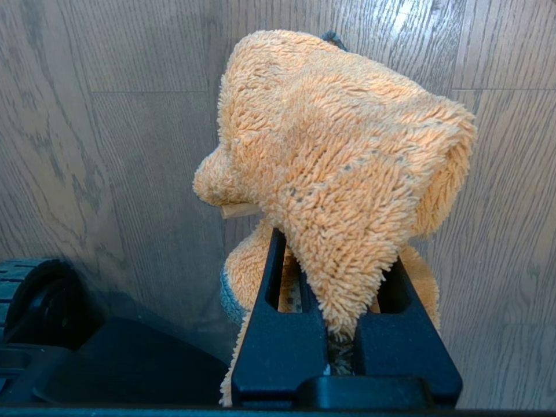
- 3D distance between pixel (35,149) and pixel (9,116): 4.0 cm
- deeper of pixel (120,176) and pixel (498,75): pixel (120,176)
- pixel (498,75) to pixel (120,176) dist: 41.6 cm
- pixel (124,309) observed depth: 51.6 cm
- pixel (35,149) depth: 43.2 cm
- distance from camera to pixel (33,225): 47.2 cm
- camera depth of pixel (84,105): 40.8 cm
